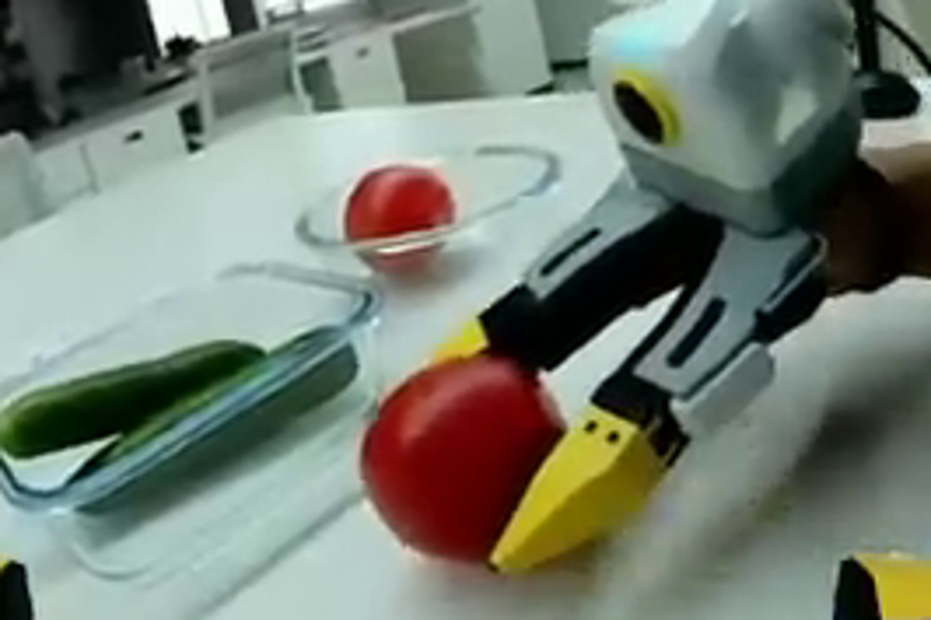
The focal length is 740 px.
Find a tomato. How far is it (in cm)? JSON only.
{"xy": [463, 432], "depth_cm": 21.2}
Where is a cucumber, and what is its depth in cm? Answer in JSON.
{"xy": [82, 408], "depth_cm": 30.2}
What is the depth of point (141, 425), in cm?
31.9
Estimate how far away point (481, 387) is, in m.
0.22
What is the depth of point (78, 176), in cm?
236.2
